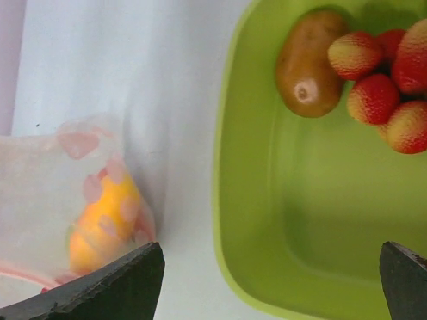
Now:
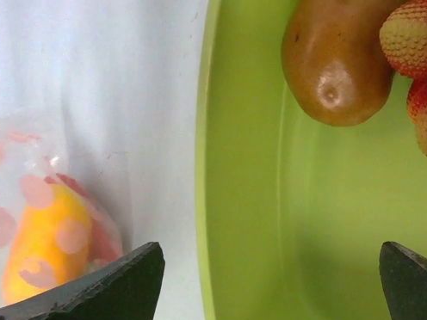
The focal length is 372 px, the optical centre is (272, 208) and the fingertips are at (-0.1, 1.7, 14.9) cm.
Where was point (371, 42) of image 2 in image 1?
[325, 60]
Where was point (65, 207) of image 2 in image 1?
[124, 189]
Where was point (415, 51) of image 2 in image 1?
[345, 59]
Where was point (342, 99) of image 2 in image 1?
[310, 96]
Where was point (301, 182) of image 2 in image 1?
[286, 161]
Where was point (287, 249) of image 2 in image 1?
[274, 208]
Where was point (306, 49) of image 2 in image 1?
[288, 66]
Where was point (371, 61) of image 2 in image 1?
[327, 73]
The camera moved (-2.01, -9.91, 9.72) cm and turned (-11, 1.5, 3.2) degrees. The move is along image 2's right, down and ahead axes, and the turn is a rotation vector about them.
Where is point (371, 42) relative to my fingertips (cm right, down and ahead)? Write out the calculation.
In image 1: (325, 60)
Lens distortion: small
With the camera's turn undone = (325, 60) rotated by (11, -1.5, -3.2) degrees = (309, -33)
Parallax in y = -33 - 42 = -75 px
Pixels from centre = -33 - 208 = -241 px
Depth = (focal length * move down - pixels from centre * move ahead) / parallax = (372 * (-9.91) - (-241) * 9.72) / (-75) = (-3686.52 - (-2342.52)) / (-75) = -1344 / (-75) = 17.9 cm
Right of the camera = (x - centre x) * depth / focal length = (371 - 272) * 17.9 / 372 = 4.8 cm
Down from the camera = (y - centre y) * depth / focal length = (42 - 208) * 17.9 / 372 = -8.0 cm
From the fingertips = (right, down, depth) - fingertips = (4.8, -8.0, 17.9) - (-0.1, 1.7, 14.9) = (4.9, -9.7, 3.0) cm
Between the fingers? no
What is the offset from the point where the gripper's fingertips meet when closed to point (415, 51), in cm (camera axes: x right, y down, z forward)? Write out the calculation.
In image 1: (345, 59)
Lens distortion: small
With the camera's turn undone = (345, 59) rotated by (11, -1.5, -3.2) degrees = (331, -35)
Parallax in y = -35 - 51 = -86 px
Pixels from centre = -35 - 208 = -243 px
Depth = (focal length * move down - pixels from centre * move ahead) / parallax = (372 * (-9.91) - (-243) * 9.72) / (-86) = (-3686.52 - (-2361.96)) / (-86) = -1324.56 / (-86) = 15.4 cm
Right of the camera = (x - centre x) * depth / focal length = (415 - 272) * 15.4 / 372 = 5.9 cm
Down from the camera = (y - centre y) * depth / focal length = (51 - 208) * 15.4 / 372 = -6.5 cm
From the fingertips = (right, down, depth) - fingertips = (5.9, -6.5, 15.4) - (-0.1, 1.7, 14.9) = (6.0, -8.2, 0.5) cm
Between the fingers? no
